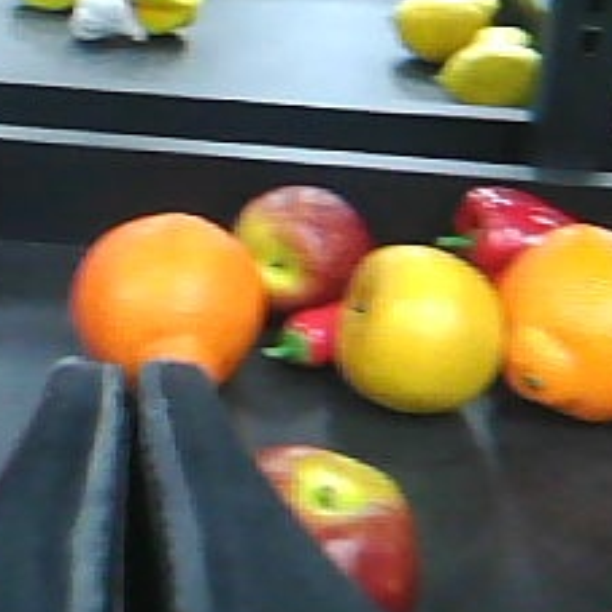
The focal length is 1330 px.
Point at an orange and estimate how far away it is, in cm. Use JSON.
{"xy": [602, 311], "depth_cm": 64.1}
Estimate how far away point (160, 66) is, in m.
1.20
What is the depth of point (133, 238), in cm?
66.6
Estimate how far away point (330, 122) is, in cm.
91.0
